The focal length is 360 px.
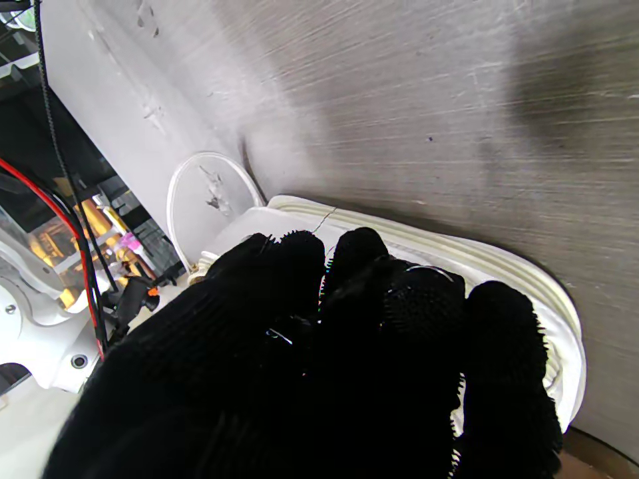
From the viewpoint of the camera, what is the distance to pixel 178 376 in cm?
5.9

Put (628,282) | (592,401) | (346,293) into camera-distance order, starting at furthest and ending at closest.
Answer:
(592,401) → (628,282) → (346,293)

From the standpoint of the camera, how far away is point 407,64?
0.135 meters

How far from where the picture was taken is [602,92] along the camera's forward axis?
0.100m

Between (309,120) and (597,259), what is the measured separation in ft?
0.461

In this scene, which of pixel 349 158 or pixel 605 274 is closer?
pixel 605 274

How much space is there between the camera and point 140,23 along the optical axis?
269 millimetres

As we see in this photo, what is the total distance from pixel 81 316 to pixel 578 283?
0.344 m

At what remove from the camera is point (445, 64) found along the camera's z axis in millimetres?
125

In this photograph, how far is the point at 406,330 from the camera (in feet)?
0.282

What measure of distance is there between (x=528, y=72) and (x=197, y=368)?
11.8 cm

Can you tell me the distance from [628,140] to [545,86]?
0.026 meters

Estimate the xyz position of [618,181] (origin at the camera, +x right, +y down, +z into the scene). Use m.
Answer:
(0.087, -0.017, 0.110)

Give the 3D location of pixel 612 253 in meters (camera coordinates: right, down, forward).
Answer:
(0.097, 0.005, 0.125)

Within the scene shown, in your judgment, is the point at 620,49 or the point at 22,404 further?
the point at 22,404

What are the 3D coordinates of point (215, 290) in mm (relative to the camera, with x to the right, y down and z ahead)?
(-22, 11, 74)

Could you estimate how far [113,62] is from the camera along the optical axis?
0.361 metres

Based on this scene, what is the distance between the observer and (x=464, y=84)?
125 mm

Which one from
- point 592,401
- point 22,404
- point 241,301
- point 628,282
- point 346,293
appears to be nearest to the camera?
point 241,301

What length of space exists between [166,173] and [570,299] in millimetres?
473

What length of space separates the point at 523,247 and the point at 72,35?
49.8 centimetres

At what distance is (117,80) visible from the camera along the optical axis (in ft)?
1.270
